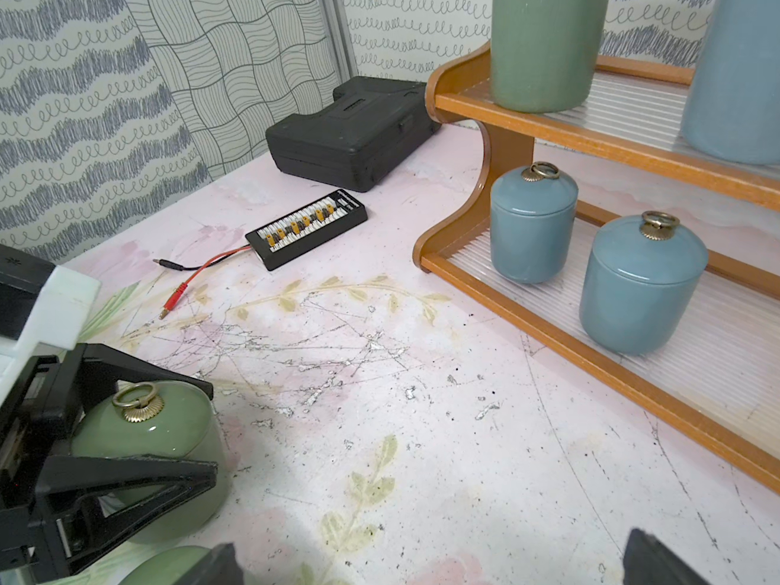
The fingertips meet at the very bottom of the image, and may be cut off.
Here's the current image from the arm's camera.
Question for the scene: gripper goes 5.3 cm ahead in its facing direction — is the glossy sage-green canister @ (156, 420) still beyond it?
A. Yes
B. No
A. Yes
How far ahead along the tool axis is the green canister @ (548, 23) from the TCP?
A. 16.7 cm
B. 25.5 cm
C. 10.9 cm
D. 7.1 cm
B. 25.5 cm
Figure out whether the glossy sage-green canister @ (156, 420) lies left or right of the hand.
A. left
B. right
A. left
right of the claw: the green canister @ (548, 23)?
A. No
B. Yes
B. Yes
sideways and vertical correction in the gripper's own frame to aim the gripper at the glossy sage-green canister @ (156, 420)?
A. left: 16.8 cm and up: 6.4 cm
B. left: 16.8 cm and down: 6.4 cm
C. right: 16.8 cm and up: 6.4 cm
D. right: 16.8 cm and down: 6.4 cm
B. left: 16.8 cm and down: 6.4 cm
